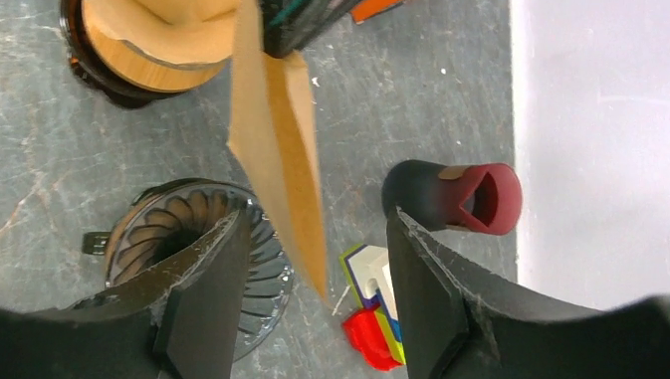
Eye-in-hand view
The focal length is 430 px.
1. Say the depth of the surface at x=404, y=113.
Approximately 533 millimeters
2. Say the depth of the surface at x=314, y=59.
Approximately 461 millimeters
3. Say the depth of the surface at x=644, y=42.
Approximately 538 millimeters
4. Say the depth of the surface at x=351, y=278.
Approximately 475 millimeters
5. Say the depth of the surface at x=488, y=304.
Approximately 72 millimeters
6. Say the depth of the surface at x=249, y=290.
Approximately 285 millimeters
